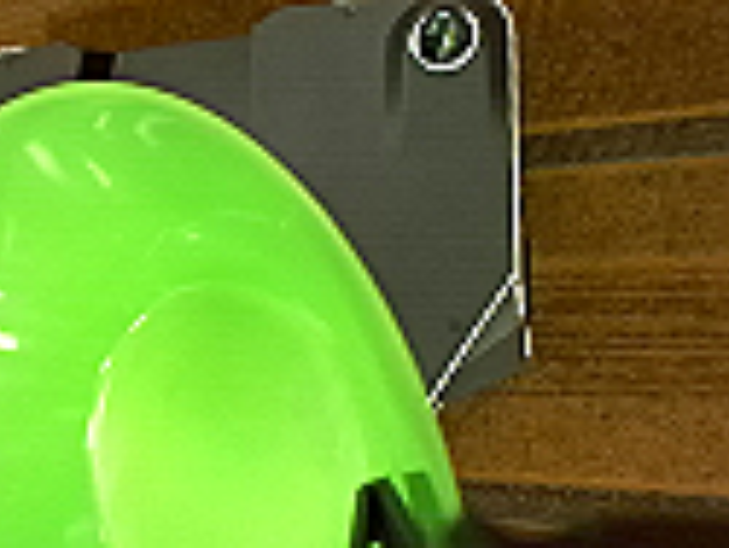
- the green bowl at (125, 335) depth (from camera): 7.2 inches
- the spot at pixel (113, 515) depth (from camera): 6.7 inches
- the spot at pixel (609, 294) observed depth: 25.8 inches
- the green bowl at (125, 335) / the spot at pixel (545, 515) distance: 26.7 inches
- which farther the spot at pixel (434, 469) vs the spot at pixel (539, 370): the spot at pixel (539, 370)
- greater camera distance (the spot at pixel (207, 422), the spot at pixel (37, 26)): the spot at pixel (37, 26)
